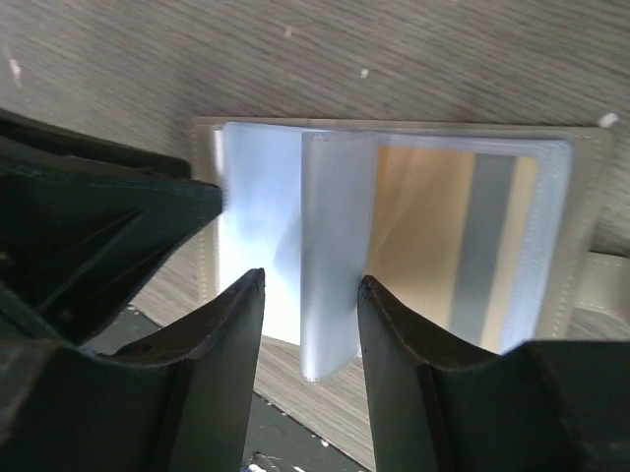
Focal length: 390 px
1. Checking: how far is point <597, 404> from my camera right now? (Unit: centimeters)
3 cm
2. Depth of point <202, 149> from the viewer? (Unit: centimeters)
18 cm
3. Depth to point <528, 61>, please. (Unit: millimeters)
122 mm
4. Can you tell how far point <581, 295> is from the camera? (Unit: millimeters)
136 mm
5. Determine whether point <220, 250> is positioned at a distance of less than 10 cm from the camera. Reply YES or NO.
NO
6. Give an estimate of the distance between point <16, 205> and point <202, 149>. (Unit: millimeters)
85 mm
